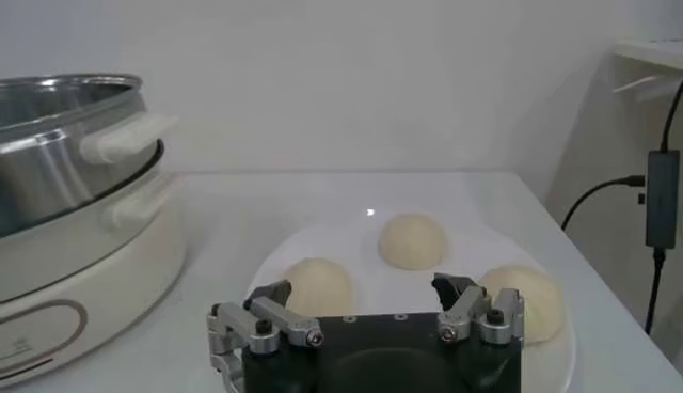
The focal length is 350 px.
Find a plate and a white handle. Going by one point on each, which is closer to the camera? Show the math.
Plate: pixel (392, 291), depth ~ 38.7 cm
White handle: pixel (110, 145), depth ~ 28.5 cm
Compare the depths: 28.5 < 38.7
Answer: white handle
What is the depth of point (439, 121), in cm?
61.5
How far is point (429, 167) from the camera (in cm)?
66.3
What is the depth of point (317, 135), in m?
0.639
